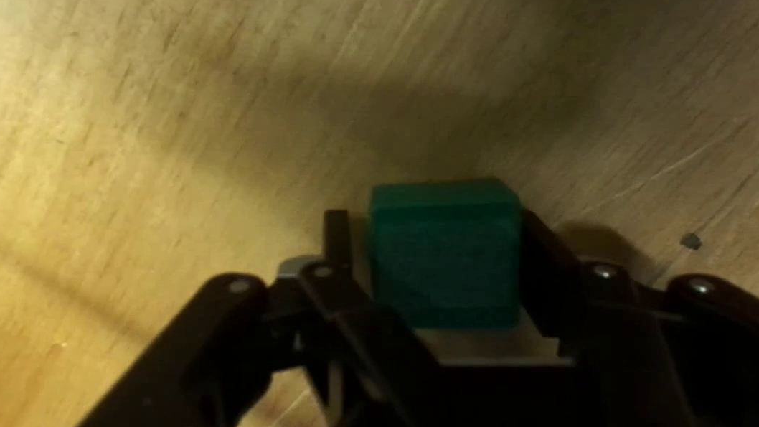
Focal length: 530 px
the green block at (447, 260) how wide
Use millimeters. My estimate is 41 mm.
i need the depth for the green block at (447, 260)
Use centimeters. The camera is 14.7 cm from the green block at (447, 260).
